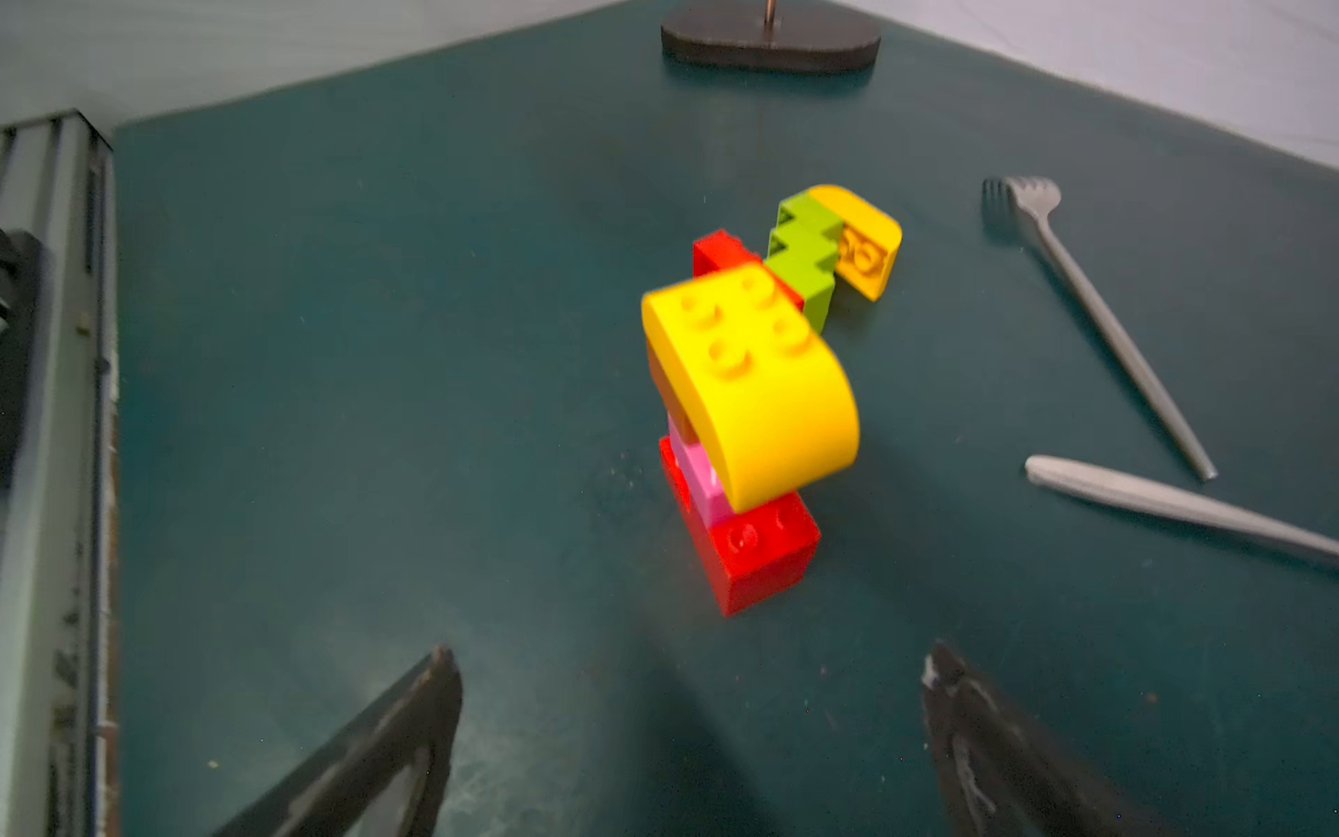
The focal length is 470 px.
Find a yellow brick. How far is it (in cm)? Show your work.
Position in the image: (755, 376)
Edges: (707, 279), (809, 482)
Size in pixels = sqrt((809 - 707)^2 + (482 - 279)^2) = 227 px
Physical size ≈ 5.8 cm
Distance = focal length * physical size / size in pixels = 470 * 5.8 / 227 = 12.0 cm
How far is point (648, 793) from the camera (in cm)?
14.0
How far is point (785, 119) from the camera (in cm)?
40.6
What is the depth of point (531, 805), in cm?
13.8
